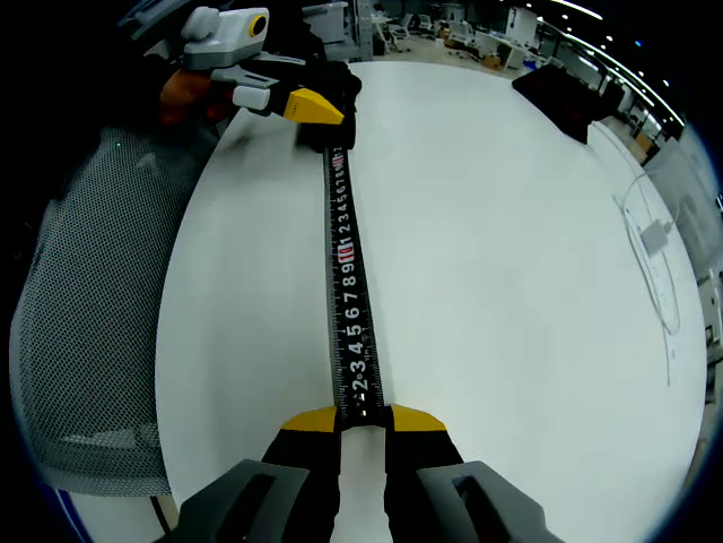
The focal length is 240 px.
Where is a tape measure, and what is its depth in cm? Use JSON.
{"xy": [355, 362], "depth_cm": 11.5}
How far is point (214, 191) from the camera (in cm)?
19.2
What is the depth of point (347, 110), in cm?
17.9
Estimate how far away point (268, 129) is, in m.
0.22
